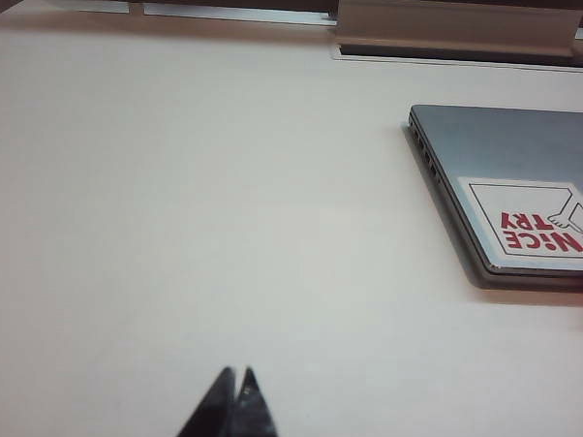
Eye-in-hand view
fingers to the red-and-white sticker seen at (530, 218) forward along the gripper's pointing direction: 21 cm.
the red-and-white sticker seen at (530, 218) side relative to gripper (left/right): Right.
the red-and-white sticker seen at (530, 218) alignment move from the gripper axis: 18 cm right / 8 cm down.
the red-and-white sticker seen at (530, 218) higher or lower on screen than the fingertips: Higher.
